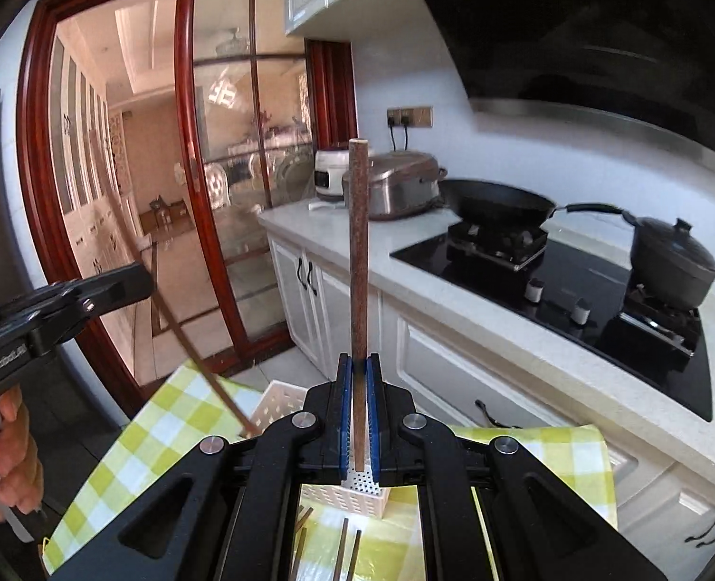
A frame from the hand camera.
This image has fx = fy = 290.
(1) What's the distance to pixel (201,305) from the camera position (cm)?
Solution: 218.2 centimeters, roughly.
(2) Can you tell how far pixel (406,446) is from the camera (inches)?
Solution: Roughly 2.9 inches from the viewpoint.
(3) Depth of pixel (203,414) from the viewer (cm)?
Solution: Its depth is about 43.0 centimeters.
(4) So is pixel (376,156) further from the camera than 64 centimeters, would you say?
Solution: yes
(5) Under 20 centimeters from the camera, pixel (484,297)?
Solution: no
